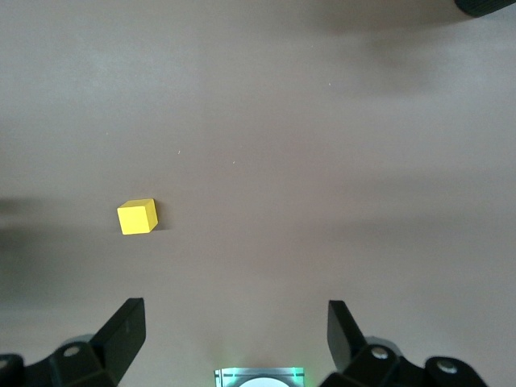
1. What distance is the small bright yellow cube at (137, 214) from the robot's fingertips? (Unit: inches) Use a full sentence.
Measured at the fingertips, my distance to the small bright yellow cube at (137, 214) is 16.7 inches.
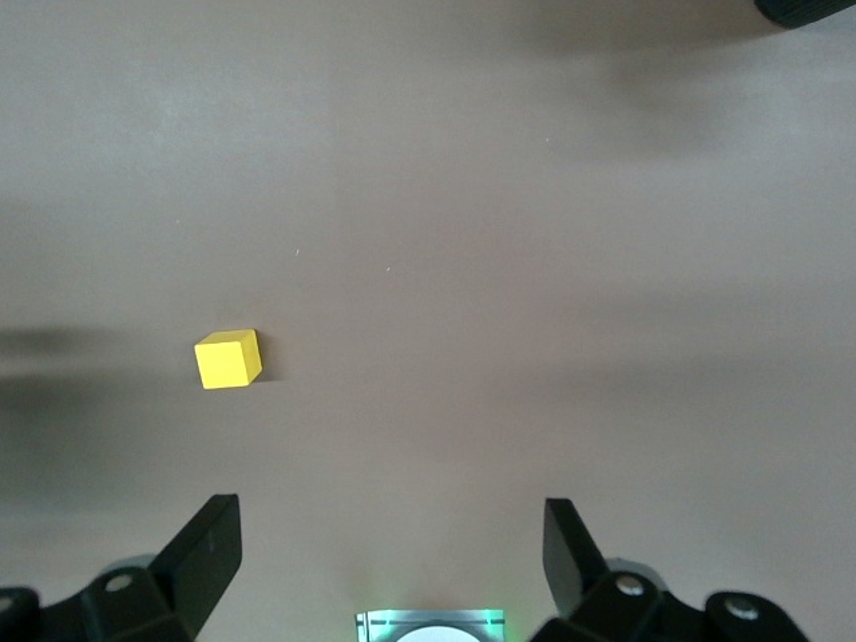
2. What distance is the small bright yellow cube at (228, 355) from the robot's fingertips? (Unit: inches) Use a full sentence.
Measured at the fingertips, my distance to the small bright yellow cube at (228, 355) is 16.7 inches.
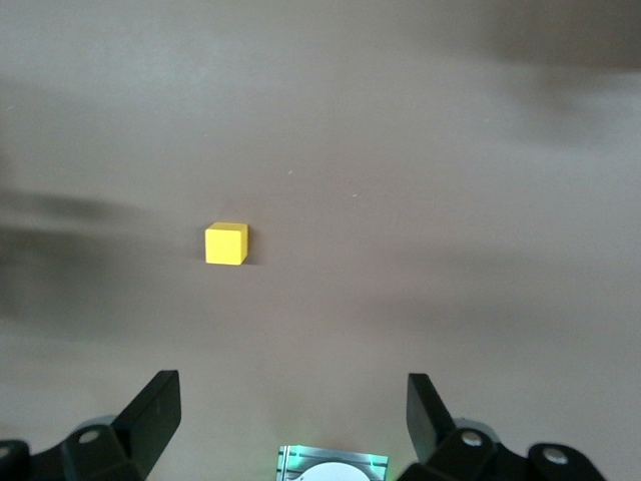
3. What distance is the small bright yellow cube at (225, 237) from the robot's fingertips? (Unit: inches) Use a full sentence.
Measured at the fingertips, my distance to the small bright yellow cube at (225, 237) is 15.8 inches.
